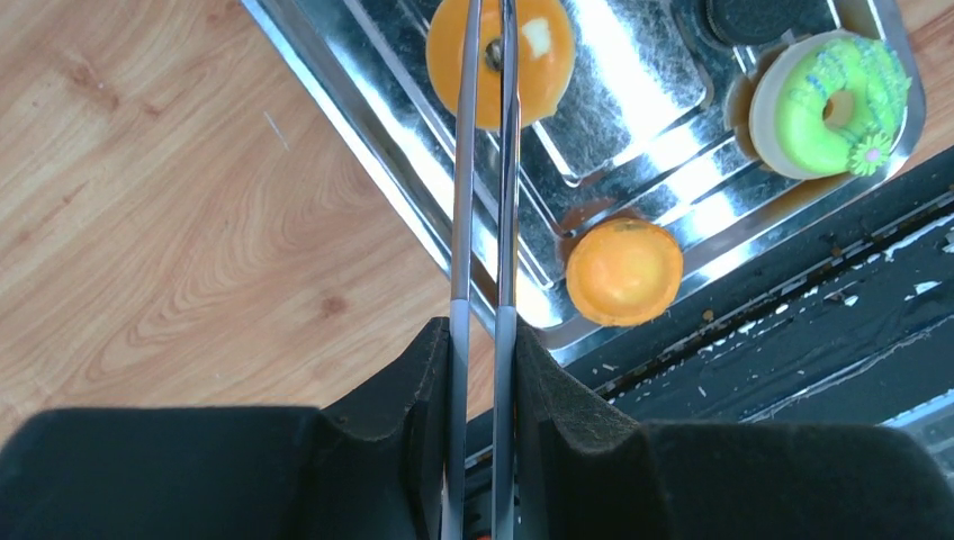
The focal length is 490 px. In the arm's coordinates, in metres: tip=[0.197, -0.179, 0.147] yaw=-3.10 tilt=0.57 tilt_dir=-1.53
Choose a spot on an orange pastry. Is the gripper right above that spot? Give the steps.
Orange pastry: pixel (624, 270)
Spot straight below the gripper: (486, 237)
Offset right in the image ≈ 0.074 m
Offset up in the image ≈ -0.012 m
Image right, in the arm's axes = (cos(yaw), sin(yaw)) = (cos(-3.10), sin(-3.10)) = (-0.999, -0.042)
Image up, in the arm's axes = (-sin(yaw), cos(yaw)) = (0.042, -0.999)
Move = offset right · image right + offset up · image up = 0.074 · (-0.999, -0.042) + (-0.012) · (0.042, -0.999) = (-0.074, 0.009) m
Goal = tip + move = (0.197, -0.179) + (-0.074, 0.009) = (0.123, -0.170) m
Distance to move = √((-0.074)² + 0.009²) = 0.075 m
Lined up (within 0.02 m)? 0.075 ≥ 0.02, so no
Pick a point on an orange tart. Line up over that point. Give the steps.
Orange tart: pixel (541, 81)
Spot straight below the gripper: (486, 237)
Offset right in the image ≈ 0.021 m
Offset up in the image ≈ 0.079 m
Image right, in the arm's axes = (cos(yaw), sin(yaw)) = (cos(-3.10), sin(-3.10)) = (-0.999, -0.042)
Image up, in the arm's axes = (-sin(yaw), cos(yaw)) = (0.042, -0.999)
Move = offset right · image right + offset up · image up = 0.021 · (-0.999, -0.042) + 0.079 · (0.042, -0.999) = (-0.018, -0.080) m
Goal = tip + move = (0.197, -0.179) + (-0.018, -0.080) = (0.179, -0.259) m
Distance to move = √((-0.018)² + (-0.080)²) = 0.082 m
Lined up to begin with (within 0.02 m)? 0.082 ≥ 0.02, so no
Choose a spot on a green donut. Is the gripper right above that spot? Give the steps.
Green donut: pixel (833, 101)
Spot straight below the gripper: (486, 237)
Offset right in the image ≈ 0.167 m
Offset up in the image ≈ 0.076 m
Image right, in the arm's axes = (cos(yaw), sin(yaw)) = (cos(-3.10), sin(-3.10)) = (-0.999, -0.042)
Image up, in the arm's axes = (-sin(yaw), cos(yaw)) = (0.042, -0.999)
Move = offset right · image right + offset up · image up = 0.167 · (-0.999, -0.042) + 0.076 · (0.042, -0.999) = (-0.164, -0.083) m
Goal = tip + move = (0.197, -0.179) + (-0.164, -0.083) = (0.033, -0.262) m
Distance to move = √((-0.164)² + (-0.083)²) = 0.184 m
Lined up (within 0.02 m)? 0.184 ≥ 0.02, so no
